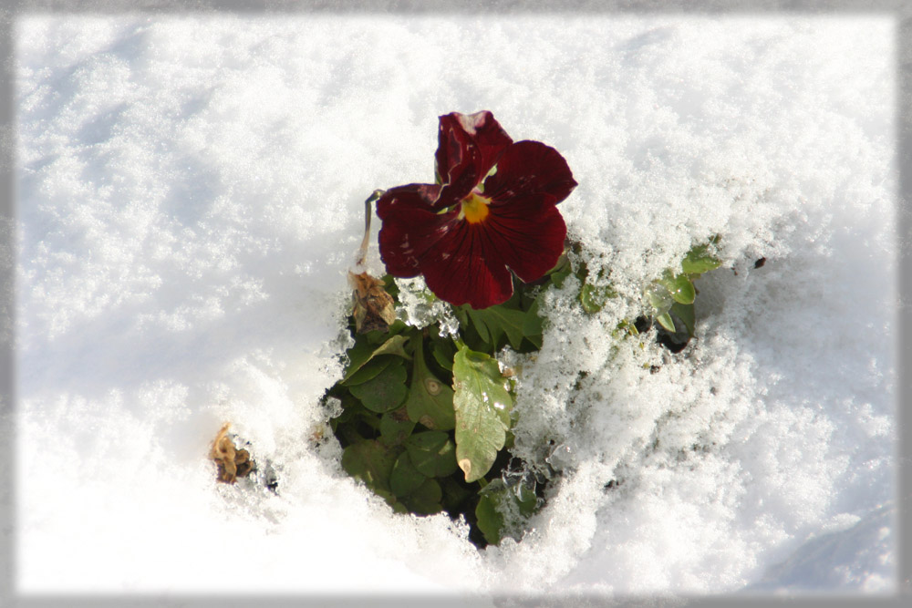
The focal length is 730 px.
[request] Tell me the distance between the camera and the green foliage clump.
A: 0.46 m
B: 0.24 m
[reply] B
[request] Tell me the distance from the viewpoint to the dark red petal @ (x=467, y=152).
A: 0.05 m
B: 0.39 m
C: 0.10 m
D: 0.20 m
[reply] D
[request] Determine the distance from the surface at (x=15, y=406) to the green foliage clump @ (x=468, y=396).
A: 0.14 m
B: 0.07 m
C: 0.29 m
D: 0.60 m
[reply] A
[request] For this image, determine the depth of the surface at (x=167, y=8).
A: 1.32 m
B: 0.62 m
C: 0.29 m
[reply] C
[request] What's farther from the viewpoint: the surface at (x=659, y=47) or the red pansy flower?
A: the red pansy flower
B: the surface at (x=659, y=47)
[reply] B
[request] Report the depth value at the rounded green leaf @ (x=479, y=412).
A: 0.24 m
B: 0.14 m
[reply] A
